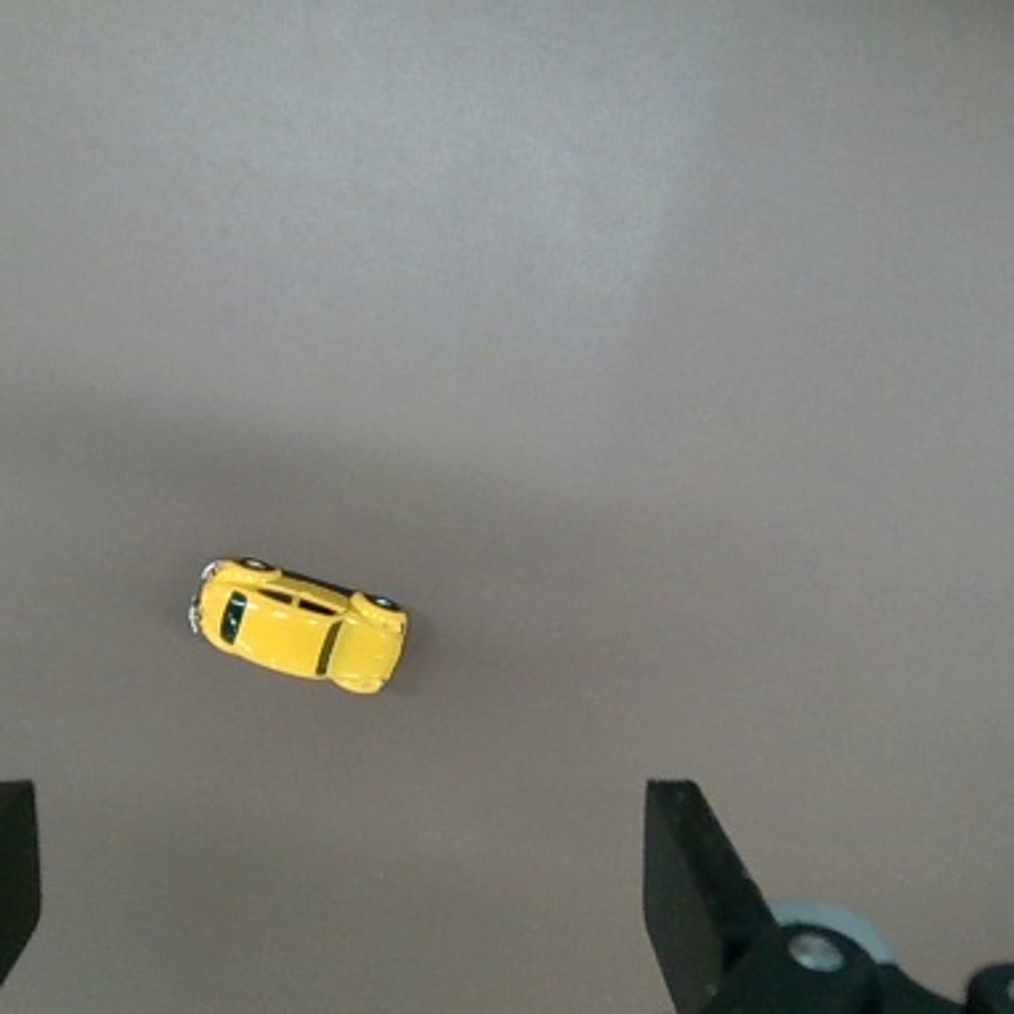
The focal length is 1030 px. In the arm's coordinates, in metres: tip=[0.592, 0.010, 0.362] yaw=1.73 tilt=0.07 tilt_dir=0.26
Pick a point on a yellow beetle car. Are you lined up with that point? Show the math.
Yellow beetle car: at (309, 627)
Spot straight below the gripper: (383, 418)
Gap right in the image ≈ -0.038 m
Gap up in the image ≈ -0.096 m
Image right, in the arm's axes = (cos(yaw), sin(yaw)) = (cos(1.73), sin(1.73)) = (-0.159, 0.987)
Image up, in the arm's axes = (-sin(yaw), cos(yaw)) = (-0.987, -0.159)
Move = gap right × image right + gap up × image up = -0.038 × (-0.159, 0.987) + (-0.096) × (-0.987, -0.159) = (0.101, -0.022) m
Goal = tip + move = (0.592, 0.010) + (0.101, -0.022) = (0.693, -0.012) m
Length of the move = √(0.101² + (-0.022)²) = 0.103 m
Lined up (within 0.02 m)? 0.103 ≥ 0.02, so no
